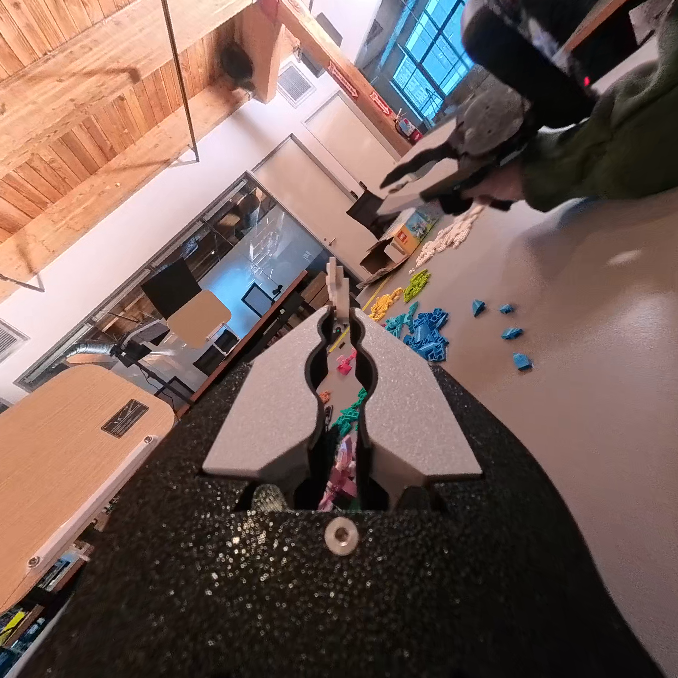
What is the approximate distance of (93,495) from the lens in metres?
0.440

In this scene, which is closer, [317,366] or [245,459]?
[245,459]

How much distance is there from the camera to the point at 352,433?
0.308 meters

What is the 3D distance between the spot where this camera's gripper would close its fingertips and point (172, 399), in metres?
2.737

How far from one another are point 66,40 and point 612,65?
3.777 meters

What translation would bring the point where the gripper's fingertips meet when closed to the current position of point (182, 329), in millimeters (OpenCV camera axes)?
(-881, -36, 1451)

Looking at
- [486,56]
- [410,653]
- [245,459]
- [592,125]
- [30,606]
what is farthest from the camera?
[30,606]

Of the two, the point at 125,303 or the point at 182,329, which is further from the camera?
the point at 125,303

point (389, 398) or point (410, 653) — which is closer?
point (410, 653)

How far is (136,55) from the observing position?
246.2 centimetres

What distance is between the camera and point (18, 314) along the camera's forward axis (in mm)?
3107

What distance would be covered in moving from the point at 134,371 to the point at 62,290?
117.2 centimetres

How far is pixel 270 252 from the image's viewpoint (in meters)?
4.141

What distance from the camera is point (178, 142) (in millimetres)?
3653

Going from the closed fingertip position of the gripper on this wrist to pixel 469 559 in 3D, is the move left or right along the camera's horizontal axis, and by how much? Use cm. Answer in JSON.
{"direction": "right", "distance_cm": 2.1}

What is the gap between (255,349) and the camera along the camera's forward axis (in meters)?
1.842

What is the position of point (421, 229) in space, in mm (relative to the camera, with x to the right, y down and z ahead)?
(199, -264, 686)

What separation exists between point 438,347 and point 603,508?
0.183 m

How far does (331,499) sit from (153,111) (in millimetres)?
4813

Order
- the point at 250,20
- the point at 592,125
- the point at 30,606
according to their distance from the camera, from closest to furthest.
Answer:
1. the point at 592,125
2. the point at 30,606
3. the point at 250,20

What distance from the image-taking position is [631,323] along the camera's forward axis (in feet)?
0.507

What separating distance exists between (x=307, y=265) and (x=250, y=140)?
1.896m

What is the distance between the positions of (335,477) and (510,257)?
0.283 m

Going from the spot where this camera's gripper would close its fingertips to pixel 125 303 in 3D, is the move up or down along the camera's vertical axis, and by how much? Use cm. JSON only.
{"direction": "up", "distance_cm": 43.5}

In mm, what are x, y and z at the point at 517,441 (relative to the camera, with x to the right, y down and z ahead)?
(45, 26, 72)

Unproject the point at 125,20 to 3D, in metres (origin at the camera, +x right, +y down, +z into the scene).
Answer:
(-1.823, -2.718, 2.429)

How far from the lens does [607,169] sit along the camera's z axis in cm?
21.9
